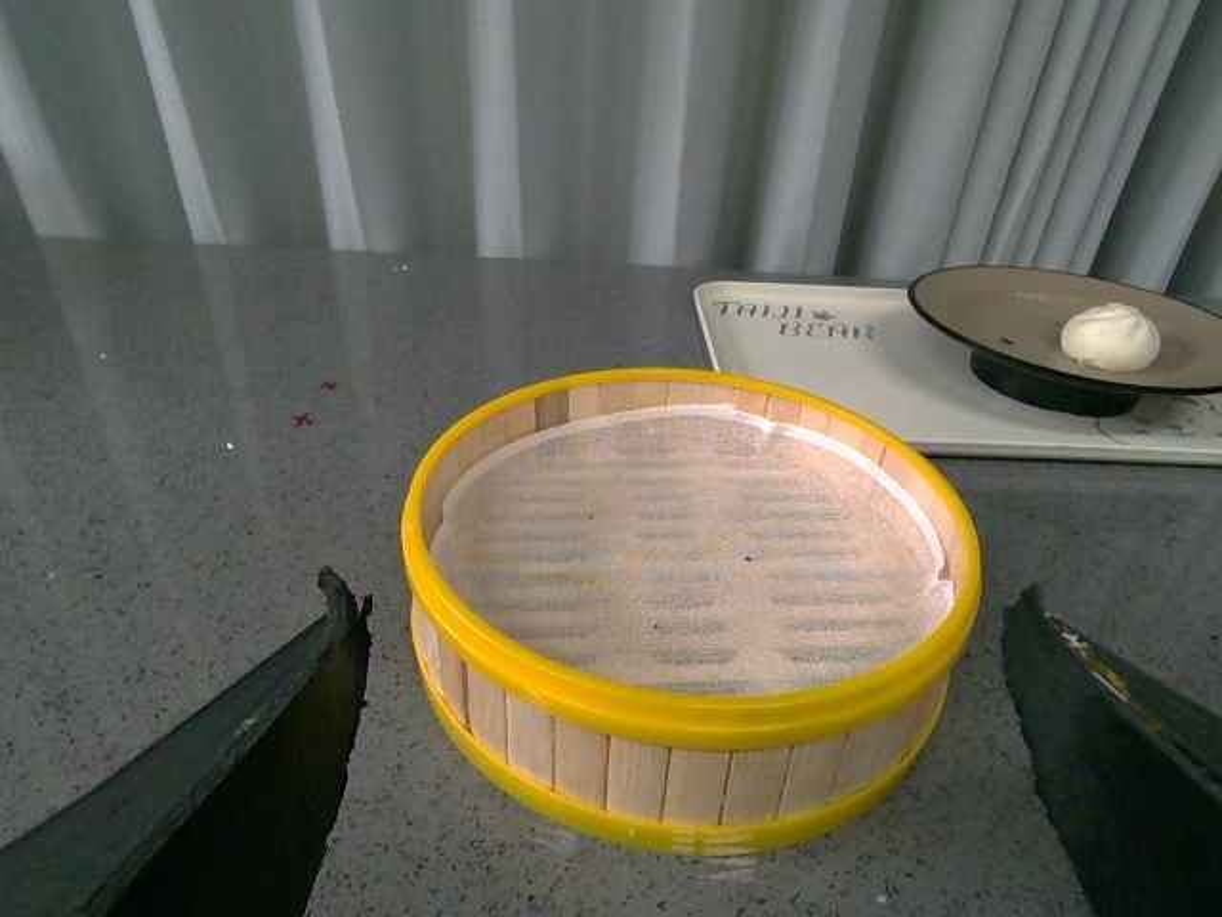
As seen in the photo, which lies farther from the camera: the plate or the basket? plate
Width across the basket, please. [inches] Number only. 7.3
